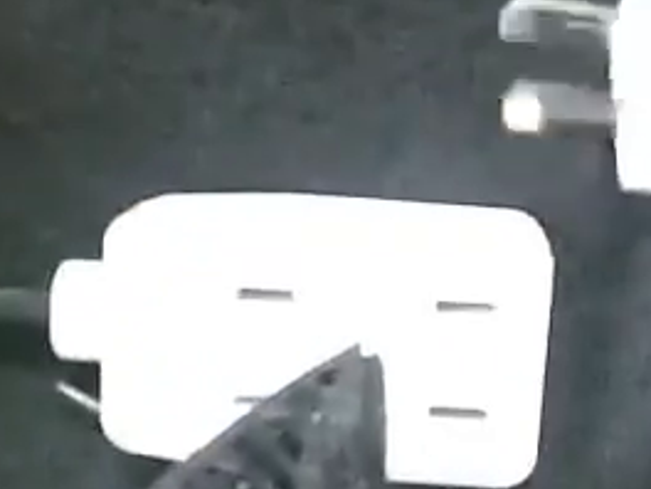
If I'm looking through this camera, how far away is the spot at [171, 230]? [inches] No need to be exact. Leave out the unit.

5

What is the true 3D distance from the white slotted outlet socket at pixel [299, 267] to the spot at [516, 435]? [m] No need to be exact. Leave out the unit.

0.03

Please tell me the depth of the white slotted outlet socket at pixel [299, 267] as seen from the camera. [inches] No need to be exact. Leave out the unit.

5

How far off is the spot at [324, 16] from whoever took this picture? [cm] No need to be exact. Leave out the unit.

14

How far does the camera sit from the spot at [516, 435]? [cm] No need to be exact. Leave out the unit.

14

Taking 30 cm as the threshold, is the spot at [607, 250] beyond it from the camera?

no

